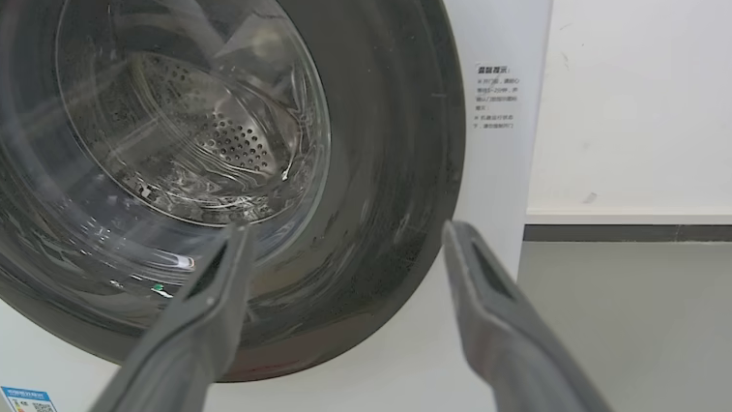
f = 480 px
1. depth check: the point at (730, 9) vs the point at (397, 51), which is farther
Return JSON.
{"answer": "point at (730, 9)"}
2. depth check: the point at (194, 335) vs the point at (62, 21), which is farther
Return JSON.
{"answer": "point at (62, 21)"}
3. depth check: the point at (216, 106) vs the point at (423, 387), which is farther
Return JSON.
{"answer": "point at (423, 387)"}
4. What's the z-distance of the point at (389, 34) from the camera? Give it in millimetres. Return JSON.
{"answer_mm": 308}
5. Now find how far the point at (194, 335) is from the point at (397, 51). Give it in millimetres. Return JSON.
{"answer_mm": 262}
